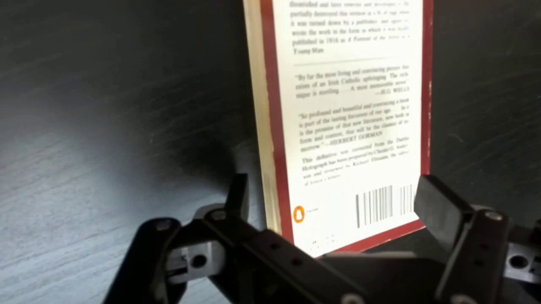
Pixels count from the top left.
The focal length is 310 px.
sensor-to-book at 355,126 distance - 7.3 in
sensor-to-surface at 280,191 distance - 7.0 in
sensor-to-surface at 111,42 distance - 5.4 in
sensor-to-surface at 235,99 distance - 6.3 in
sensor-to-surface at 379,137 distance - 7.6 in
sensor-to-surface at 366,214 distance - 7.9 in
the surface at 514,169 compared to the surface at 79,258, nearer - the surface at 79,258
